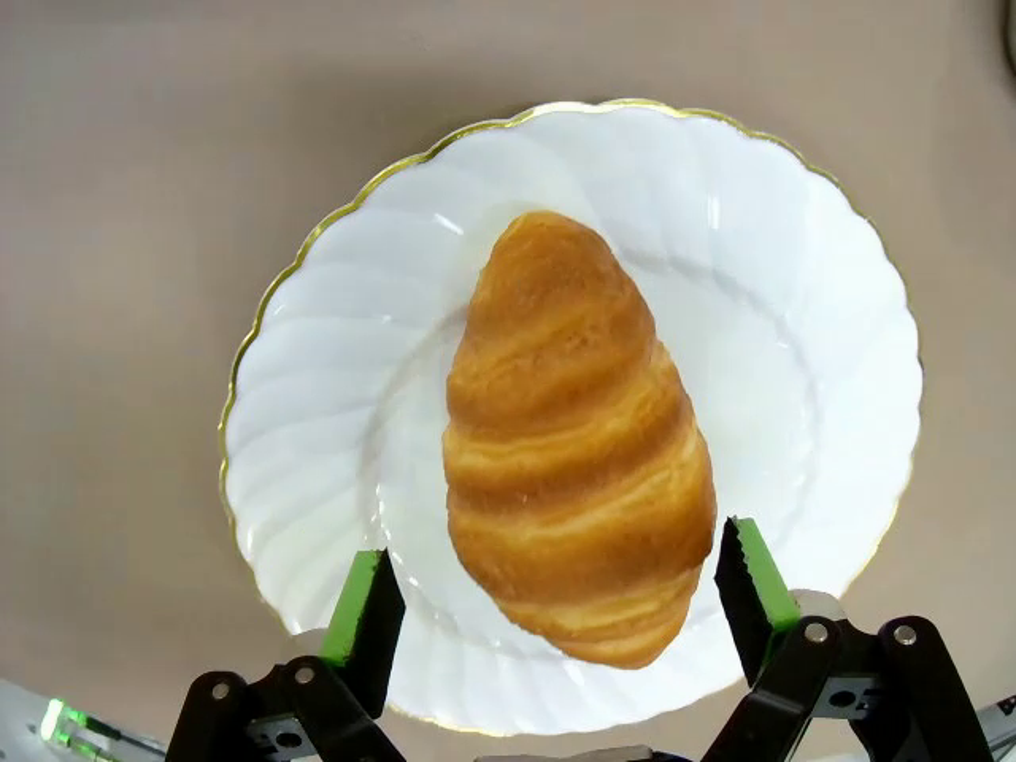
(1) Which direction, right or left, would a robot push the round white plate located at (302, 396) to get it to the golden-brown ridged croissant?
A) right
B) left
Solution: A)
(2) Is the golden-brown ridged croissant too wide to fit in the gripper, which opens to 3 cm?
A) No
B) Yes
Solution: B)
